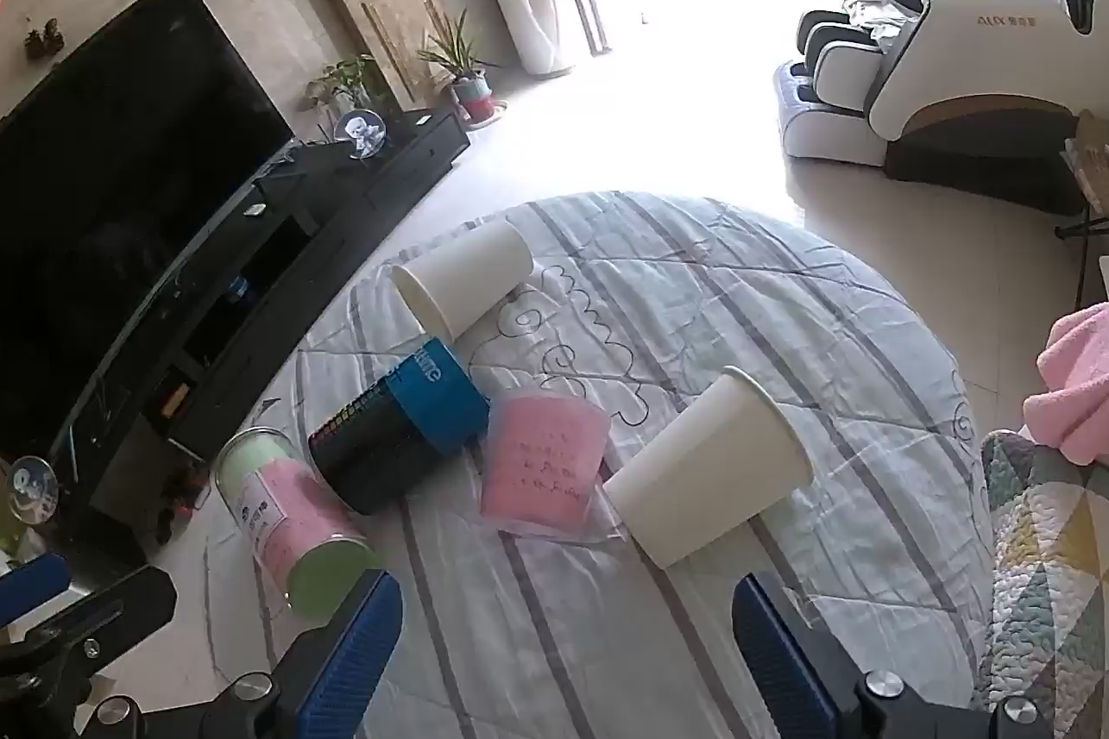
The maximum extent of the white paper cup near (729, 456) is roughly 8.7 centimeters.
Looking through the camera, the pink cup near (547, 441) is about 26.4 centimeters away.
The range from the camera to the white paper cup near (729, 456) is 23.2 centimeters.
